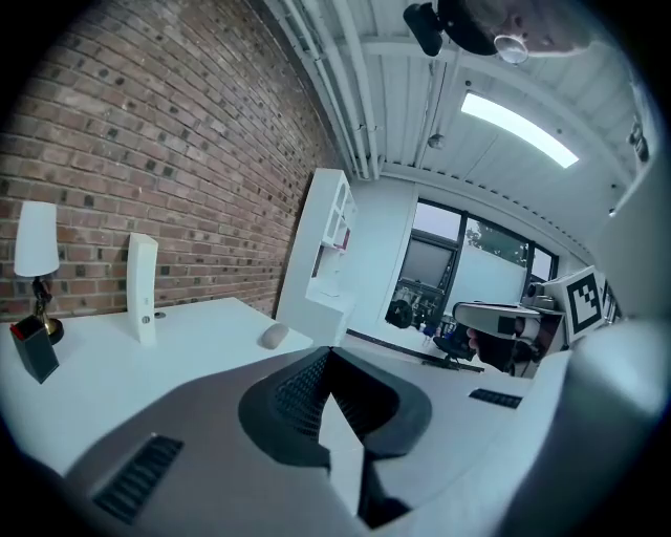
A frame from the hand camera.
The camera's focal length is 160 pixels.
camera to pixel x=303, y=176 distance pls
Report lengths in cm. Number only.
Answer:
127.6
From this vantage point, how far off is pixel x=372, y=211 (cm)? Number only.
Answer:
237.7
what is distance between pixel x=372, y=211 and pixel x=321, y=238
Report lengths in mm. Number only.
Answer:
1462
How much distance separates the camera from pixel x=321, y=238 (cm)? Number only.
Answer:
128.5
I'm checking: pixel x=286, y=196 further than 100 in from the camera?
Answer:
No.
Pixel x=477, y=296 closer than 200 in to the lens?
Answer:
Yes.
